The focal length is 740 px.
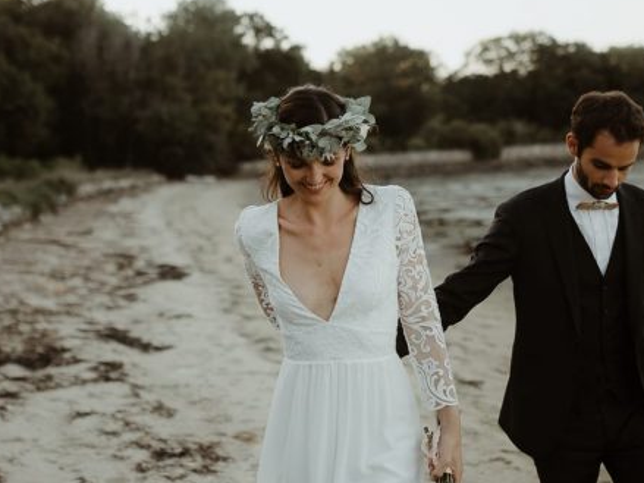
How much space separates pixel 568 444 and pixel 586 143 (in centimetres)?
104

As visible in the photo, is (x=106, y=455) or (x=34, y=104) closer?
(x=106, y=455)

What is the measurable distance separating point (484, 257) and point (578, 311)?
37cm

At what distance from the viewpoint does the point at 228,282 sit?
10815mm

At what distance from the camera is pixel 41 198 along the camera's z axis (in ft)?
63.0

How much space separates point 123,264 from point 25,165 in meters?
17.6

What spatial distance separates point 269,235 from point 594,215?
3.93ft

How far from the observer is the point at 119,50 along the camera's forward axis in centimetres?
4114

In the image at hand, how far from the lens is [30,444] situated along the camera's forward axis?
500 centimetres

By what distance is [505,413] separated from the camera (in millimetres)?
2863

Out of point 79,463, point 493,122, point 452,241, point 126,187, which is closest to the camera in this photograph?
point 79,463

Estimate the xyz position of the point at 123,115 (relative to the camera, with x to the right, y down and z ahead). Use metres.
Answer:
(-10.76, -6.88, 39.99)

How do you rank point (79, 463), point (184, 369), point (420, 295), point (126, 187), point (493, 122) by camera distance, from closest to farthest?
point (420, 295) < point (79, 463) < point (184, 369) < point (126, 187) < point (493, 122)

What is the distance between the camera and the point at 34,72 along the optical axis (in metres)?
37.2

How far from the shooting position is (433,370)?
2361mm

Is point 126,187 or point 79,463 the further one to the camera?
point 126,187

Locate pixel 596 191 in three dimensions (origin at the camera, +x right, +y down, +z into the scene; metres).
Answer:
(0.96, -0.18, 2.60)

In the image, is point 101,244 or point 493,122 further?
point 493,122

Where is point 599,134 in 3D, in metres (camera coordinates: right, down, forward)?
(0.96, -0.37, 2.55)

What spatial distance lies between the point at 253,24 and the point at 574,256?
208 ft

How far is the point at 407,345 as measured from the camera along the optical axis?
8.21 feet

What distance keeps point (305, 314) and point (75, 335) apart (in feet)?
19.7

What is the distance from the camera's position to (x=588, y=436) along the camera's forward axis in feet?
8.49
